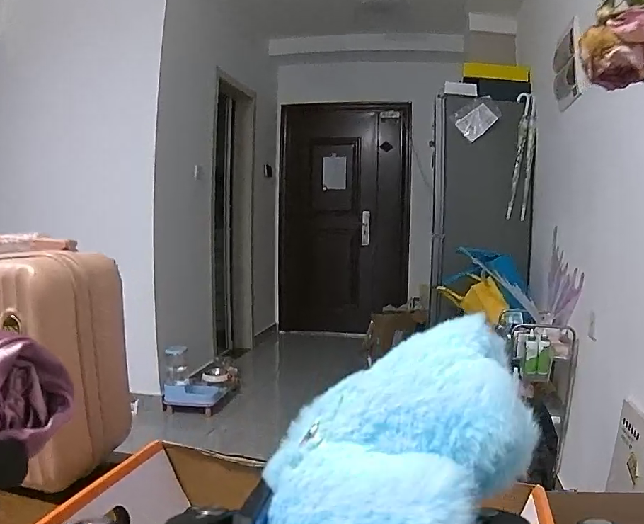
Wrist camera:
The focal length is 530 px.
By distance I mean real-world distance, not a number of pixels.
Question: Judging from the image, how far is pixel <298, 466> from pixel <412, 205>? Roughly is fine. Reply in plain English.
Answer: The distance is about 472 centimeters.

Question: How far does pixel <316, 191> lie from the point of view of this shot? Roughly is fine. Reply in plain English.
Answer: Around 487 centimeters.

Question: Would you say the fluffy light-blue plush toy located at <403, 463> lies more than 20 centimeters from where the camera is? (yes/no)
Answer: No

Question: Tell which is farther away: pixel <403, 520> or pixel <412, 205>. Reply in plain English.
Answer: Looks like pixel <412, 205>.

